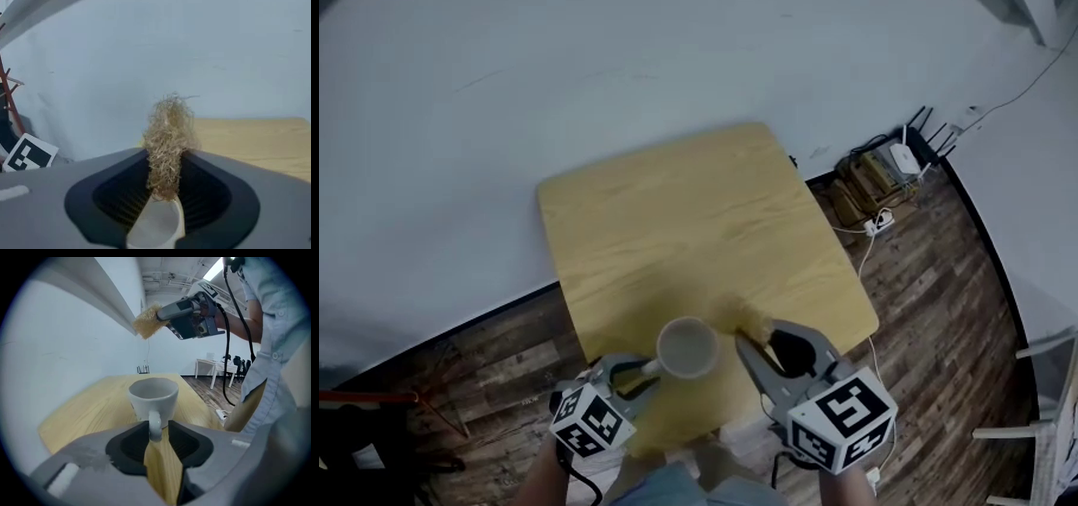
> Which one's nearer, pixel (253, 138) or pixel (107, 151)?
pixel (253, 138)
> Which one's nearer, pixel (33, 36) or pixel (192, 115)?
pixel (192, 115)
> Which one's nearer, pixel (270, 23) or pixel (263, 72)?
pixel (270, 23)
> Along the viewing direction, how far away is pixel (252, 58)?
about 15.7 inches
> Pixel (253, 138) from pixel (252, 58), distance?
about 10.6 inches
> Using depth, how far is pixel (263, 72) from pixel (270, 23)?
about 6.9 inches
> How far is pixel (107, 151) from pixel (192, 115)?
about 24.1 inches
